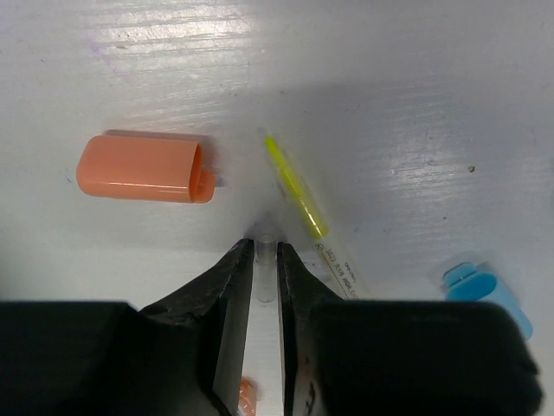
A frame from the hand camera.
**How far does pixel column 351, row 137 lie from the point of view of this shot (millimetres)?**
125

**Depth to pixel column 306, row 99, please. Report lengths in millimetres.**
118

**From where this photo was taken, how far away is pixel column 83, row 157 (millimetres)?**
115

**Can you tell how far pixel column 31, row 111 is from the camera (millimetres)?**
123

**Seen from the camera, which is farther off, pixel column 256, row 256 or pixel column 478, row 155?**
pixel column 256, row 256

